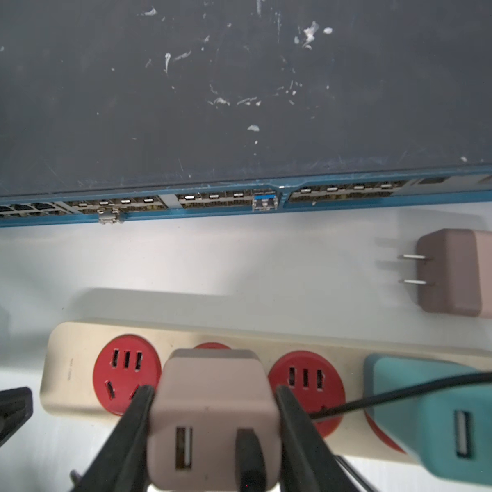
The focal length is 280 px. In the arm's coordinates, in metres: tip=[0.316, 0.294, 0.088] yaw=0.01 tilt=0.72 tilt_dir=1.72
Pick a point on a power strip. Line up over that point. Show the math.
Power strip: pixel (68, 397)
Where the gripper would land: (214, 399)
Gap right in the image ≈ -0.084 m
Gap up in the image ≈ -0.013 m
Image right, in the arm's axes = (cos(yaw), sin(yaw)) = (cos(0.01), sin(0.01)) = (1.000, 0.010)
Image up, in the arm's axes = (-sin(yaw), cos(yaw)) = (-0.010, 1.000)
Move = gap right * image right + gap up * image up = -0.084 * (1.000, 0.010) + (-0.013) * (-0.010, 1.000) = (-0.084, -0.014) m
New position = tip + move = (0.316, 0.294) + (-0.084, -0.014) = (0.232, 0.280) m
Distance to move = sqrt((-0.084)^2 + (-0.014)^2) = 0.085 m
Lined up before the move (within 0.02 m)? 0.085 >= 0.02, so no
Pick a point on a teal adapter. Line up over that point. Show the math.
Teal adapter: pixel (458, 427)
Where the gripper would land: (214, 399)
Gap right in the image ≈ 0.075 m
Gap up in the image ≈ -0.004 m
Image right, in the arm's axes = (cos(yaw), sin(yaw)) = (cos(0.01), sin(0.01)) = (1.000, 0.010)
Image up, in the arm's axes = (-sin(yaw), cos(yaw)) = (-0.010, 1.000)
Move = gap right * image right + gap up * image up = 0.075 * (1.000, 0.010) + (-0.004) * (-0.010, 1.000) = (0.075, -0.003) m
New position = tip + move = (0.316, 0.294) + (0.075, -0.003) = (0.391, 0.291) m
Distance to move = sqrt(0.075^2 + (-0.003)^2) = 0.075 m
Lined up before the move (within 0.02 m)? 0.075 >= 0.02, so no
